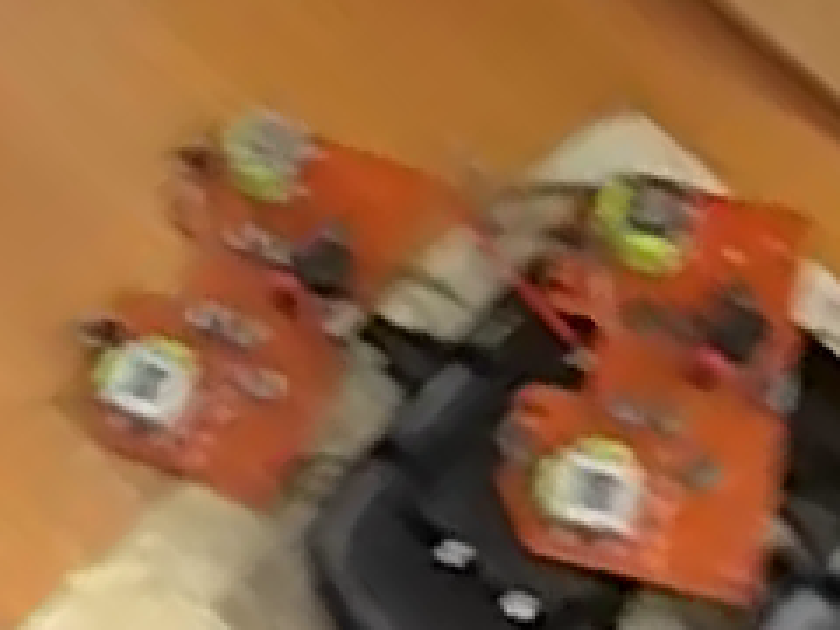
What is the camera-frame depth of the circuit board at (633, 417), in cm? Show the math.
Opposite edges: (689, 187), (619, 583)
Actual size parallel to the image plane ≈ 8.8 cm
Apparent size = √((689 - 619)² + (583 - 187)²) = 402 px
Focal length ≈ 1970 px
Distance = focal length · actual size / apparent size = 1970 · 8.8 / 402 = 43.1 cm
